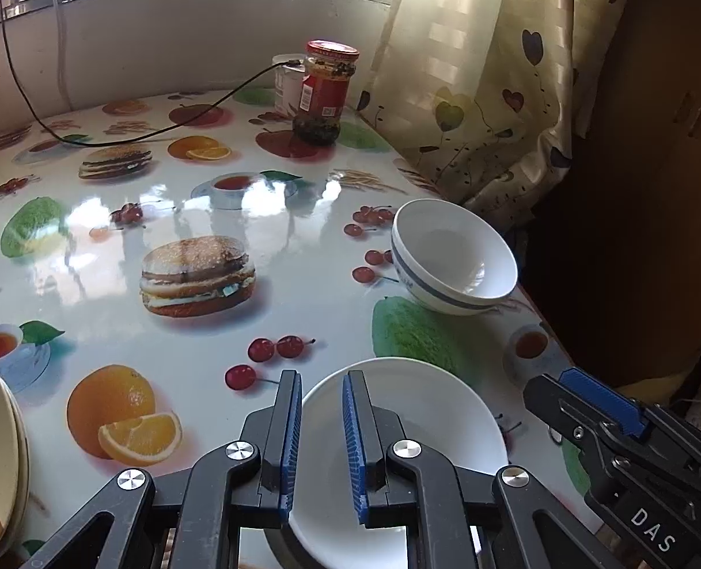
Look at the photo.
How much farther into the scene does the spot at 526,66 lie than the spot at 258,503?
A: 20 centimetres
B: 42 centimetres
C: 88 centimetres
B
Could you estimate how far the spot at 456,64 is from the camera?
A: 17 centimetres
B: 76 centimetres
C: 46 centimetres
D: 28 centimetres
C
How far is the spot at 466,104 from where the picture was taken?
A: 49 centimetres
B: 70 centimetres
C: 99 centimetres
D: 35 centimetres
A
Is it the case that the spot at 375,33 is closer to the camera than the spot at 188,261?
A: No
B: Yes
A
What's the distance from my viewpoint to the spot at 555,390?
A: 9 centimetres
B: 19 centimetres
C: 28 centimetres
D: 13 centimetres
D
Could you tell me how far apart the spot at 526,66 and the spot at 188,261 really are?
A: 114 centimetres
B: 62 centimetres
B
